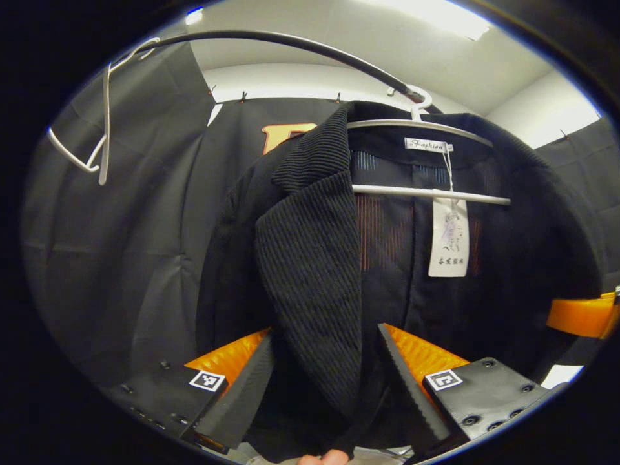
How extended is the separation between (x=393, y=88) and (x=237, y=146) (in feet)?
2.617

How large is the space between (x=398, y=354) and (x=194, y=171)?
0.994 m

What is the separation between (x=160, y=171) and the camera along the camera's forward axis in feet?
2.023

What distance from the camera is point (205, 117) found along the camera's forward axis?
2.628ft

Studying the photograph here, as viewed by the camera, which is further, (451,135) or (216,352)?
(451,135)

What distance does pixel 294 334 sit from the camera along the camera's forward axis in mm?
110

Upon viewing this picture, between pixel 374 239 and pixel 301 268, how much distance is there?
8.3 cm

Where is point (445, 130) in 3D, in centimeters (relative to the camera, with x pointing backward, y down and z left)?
(-16.1, -12.7, -14.2)

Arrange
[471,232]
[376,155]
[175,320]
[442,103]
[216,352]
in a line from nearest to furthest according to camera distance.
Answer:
[216,352], [471,232], [376,155], [175,320], [442,103]

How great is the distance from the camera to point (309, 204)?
136mm

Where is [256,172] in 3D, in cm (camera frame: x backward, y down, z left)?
(-18.7, -6.6, 5.3)

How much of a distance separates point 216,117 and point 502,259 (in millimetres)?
1225

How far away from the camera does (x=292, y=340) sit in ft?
0.360

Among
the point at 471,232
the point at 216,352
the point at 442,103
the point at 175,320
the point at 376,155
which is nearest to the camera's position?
the point at 216,352

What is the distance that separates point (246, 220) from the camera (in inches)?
6.64

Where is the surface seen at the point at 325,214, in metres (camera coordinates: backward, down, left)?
(-0.133, -0.014, -0.010)

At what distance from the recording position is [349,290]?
117mm

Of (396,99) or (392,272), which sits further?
(396,99)

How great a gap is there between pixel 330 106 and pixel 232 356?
3.540 feet

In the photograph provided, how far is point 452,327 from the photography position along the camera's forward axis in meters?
0.146

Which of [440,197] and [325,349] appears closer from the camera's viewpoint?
[325,349]

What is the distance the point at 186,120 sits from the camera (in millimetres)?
681

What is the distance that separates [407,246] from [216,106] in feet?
4.044
